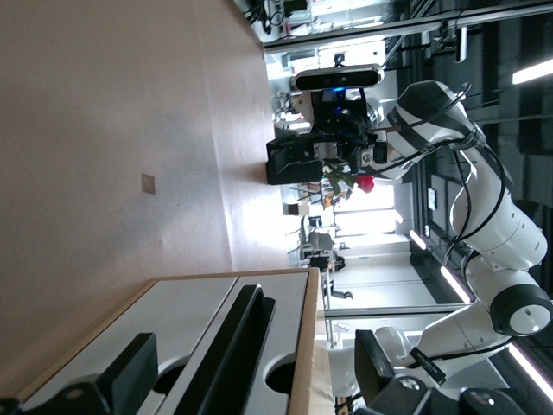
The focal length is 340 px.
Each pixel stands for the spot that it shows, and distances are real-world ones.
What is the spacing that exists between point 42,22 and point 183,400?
0.32m

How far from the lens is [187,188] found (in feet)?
1.78

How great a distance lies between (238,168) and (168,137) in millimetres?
364

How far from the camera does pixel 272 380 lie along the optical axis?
229 millimetres

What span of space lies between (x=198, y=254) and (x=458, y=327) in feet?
1.90

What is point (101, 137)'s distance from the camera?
346mm

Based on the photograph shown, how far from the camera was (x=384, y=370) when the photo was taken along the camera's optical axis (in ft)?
0.38

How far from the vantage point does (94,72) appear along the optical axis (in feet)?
1.13

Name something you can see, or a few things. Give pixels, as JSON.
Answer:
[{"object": "handle", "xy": [233, 351]}]

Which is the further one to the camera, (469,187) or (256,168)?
(256,168)

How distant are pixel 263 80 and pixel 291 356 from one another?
124.6 cm

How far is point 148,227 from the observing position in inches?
16.55

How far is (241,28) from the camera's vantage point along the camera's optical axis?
3.348ft

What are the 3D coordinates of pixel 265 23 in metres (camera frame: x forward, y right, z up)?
(1.267, -0.052, 0.713)

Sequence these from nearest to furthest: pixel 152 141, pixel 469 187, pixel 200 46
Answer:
pixel 152 141 < pixel 469 187 < pixel 200 46

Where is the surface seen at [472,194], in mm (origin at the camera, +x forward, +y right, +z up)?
(577, 334, 28)

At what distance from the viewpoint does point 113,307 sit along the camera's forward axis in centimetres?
34.3

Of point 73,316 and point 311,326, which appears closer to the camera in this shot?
point 311,326
